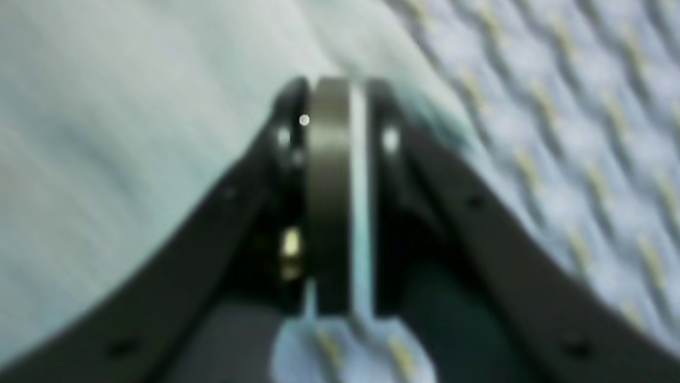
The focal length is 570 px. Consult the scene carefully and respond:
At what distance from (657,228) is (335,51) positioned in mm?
136

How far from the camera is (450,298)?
79 mm

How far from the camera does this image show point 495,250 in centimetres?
7.2

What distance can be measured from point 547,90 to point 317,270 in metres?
0.14

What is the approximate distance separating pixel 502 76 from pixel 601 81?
3.7 centimetres

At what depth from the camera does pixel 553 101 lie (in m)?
0.20

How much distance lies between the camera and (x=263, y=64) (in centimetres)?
19.5

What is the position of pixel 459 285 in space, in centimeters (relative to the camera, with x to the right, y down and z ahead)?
(1.6, 1.2, 7.5)

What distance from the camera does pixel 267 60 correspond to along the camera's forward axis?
19.5 centimetres

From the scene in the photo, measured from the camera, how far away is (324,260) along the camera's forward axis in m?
0.10

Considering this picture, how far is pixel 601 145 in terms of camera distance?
0.21 meters

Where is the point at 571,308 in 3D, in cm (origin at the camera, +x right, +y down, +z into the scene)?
(2.6, 1.3, 6.3)

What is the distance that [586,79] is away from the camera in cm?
20.3

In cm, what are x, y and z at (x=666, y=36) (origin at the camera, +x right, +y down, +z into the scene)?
(12.0, -5.7, 20.2)

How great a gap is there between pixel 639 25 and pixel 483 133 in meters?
0.07

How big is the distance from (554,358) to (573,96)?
169mm

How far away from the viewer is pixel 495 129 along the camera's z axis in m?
0.20
